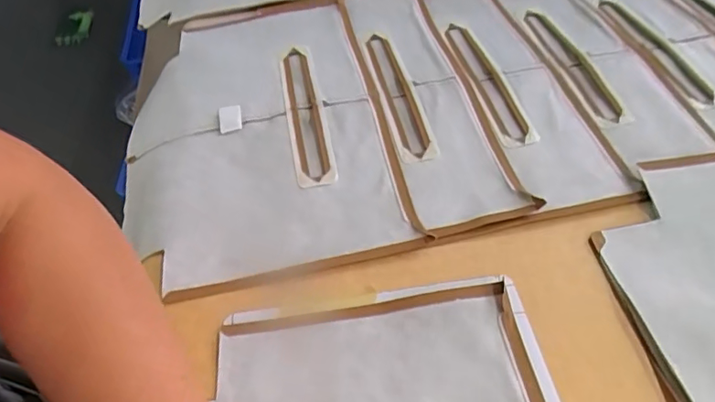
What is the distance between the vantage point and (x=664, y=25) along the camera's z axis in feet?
1.722

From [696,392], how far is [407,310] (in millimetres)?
168

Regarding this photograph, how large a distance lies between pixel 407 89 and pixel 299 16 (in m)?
0.173

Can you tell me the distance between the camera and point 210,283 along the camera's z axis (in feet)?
1.196

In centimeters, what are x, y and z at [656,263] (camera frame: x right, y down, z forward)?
(20.1, 4.2, 35.0)

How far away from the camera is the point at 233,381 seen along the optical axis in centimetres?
31.3

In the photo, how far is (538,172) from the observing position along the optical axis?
407 millimetres

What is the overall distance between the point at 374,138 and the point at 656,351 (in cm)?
25.3

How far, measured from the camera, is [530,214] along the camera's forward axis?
0.383 metres

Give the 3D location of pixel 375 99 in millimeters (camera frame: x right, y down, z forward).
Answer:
(16, -91, 473)

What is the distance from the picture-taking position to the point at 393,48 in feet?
1.717

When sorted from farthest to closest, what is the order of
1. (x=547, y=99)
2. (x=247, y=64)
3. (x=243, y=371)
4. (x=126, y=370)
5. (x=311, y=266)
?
(x=247, y=64) > (x=547, y=99) > (x=311, y=266) > (x=243, y=371) > (x=126, y=370)

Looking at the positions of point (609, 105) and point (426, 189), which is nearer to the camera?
point (426, 189)

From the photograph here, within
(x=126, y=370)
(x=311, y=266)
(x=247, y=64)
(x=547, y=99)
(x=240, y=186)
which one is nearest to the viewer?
(x=126, y=370)

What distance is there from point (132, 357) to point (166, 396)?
1.03 inches

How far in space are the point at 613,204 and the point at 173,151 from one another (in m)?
0.358

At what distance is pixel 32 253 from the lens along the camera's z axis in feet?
0.865

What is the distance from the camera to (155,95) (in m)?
0.526

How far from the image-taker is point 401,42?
0.534 m

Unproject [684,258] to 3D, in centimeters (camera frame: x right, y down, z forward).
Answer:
(21.8, 3.8, 34.7)

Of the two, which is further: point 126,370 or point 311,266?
point 311,266

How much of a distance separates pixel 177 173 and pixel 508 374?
0.299m

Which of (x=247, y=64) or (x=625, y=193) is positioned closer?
(x=625, y=193)
